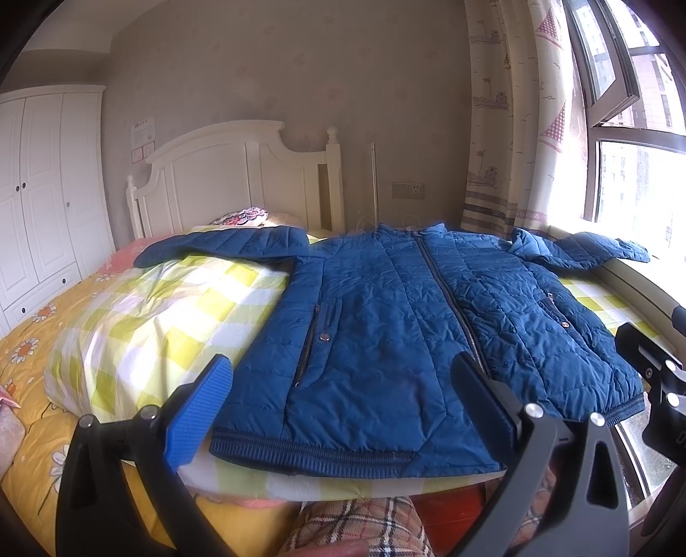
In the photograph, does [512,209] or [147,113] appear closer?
[512,209]

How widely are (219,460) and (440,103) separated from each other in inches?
60.55

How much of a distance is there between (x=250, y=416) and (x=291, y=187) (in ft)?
4.213

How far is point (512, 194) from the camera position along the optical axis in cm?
79.5

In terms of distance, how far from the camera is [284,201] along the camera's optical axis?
52.67 inches

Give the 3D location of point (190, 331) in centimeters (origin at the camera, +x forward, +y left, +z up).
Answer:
(32.2, 21.1, -6.7)

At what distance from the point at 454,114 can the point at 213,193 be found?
1399 millimetres

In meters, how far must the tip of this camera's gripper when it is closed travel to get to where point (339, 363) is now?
0.134

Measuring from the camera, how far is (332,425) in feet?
0.611

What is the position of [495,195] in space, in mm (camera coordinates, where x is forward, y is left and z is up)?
(946, -651, 372)

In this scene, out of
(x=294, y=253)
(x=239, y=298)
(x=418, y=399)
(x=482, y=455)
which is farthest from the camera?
(x=294, y=253)

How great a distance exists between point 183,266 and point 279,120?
1.110 metres

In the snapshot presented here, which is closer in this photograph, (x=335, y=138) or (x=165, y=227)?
(x=335, y=138)

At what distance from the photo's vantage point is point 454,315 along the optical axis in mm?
319

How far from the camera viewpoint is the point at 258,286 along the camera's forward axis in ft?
1.551

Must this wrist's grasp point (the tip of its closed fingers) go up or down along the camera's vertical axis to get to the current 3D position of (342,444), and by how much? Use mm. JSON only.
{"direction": "down", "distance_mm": 86}

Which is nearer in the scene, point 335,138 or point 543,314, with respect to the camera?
point 543,314

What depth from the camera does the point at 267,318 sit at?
1.237ft

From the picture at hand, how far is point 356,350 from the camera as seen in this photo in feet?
0.895

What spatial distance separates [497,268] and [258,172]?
1.254 metres

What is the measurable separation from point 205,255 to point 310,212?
91.9 centimetres

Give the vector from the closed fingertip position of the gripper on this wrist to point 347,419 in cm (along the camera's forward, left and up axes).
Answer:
(6.0, -0.5, -7.3)

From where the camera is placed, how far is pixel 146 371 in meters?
0.251

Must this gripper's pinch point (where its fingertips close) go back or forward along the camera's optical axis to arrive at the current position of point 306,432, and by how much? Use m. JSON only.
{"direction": "forward", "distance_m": 0.051}

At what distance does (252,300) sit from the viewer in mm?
426

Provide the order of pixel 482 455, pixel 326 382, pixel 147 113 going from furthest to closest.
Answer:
pixel 147 113 → pixel 326 382 → pixel 482 455

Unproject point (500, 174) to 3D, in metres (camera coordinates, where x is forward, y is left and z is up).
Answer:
(0.901, -0.663, 0.457)
